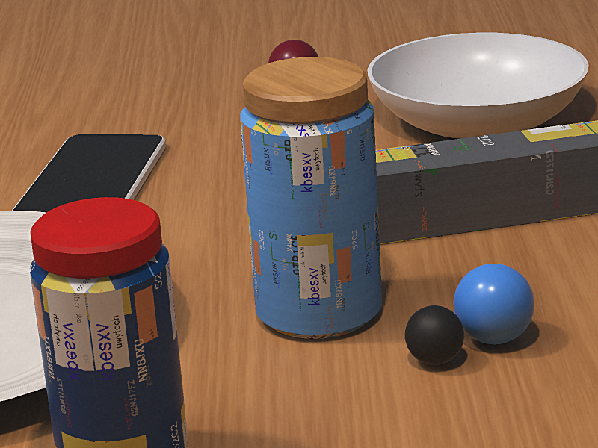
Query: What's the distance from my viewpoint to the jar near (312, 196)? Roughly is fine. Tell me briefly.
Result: Its depth is about 848 millimetres.
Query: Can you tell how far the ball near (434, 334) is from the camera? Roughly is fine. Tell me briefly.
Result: That's 838 millimetres.
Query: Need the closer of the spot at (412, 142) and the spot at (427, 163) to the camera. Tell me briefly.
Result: The nearer one is the spot at (427, 163).
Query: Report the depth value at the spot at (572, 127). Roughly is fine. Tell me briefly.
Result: About 1023 millimetres.
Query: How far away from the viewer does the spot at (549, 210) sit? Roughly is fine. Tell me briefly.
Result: 1006 millimetres from the camera.
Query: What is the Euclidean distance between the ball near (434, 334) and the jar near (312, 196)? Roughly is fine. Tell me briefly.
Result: It comes to 95 millimetres.
